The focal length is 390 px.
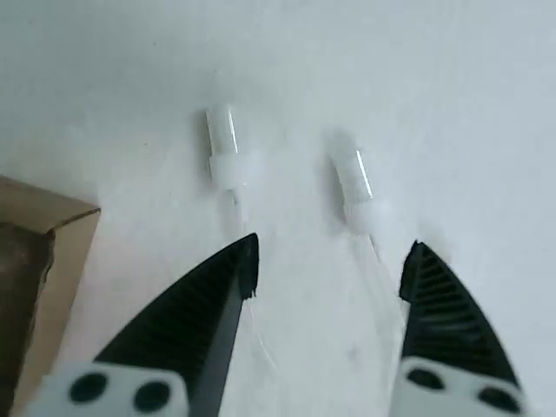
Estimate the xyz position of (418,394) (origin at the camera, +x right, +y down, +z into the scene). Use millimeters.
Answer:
(24, 34, 71)

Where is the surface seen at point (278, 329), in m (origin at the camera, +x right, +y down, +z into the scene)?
(-0.004, 0.068, 0.220)

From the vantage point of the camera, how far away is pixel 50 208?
175mm

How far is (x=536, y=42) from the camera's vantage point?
0.735 feet

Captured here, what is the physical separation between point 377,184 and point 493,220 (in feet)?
0.24

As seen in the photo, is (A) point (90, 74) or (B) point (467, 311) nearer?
(B) point (467, 311)

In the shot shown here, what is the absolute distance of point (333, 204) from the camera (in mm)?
218

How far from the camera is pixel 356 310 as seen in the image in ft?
0.73

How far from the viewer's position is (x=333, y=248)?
220 mm

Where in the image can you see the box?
(52, 234)

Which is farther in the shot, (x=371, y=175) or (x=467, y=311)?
(x=371, y=175)

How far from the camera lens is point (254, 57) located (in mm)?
211

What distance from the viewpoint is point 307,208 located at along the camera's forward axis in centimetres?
21.7

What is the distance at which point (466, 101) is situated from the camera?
0.22 meters

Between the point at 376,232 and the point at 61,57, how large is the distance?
0.19 meters

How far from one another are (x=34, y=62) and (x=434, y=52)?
213mm

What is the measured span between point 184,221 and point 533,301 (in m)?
0.21
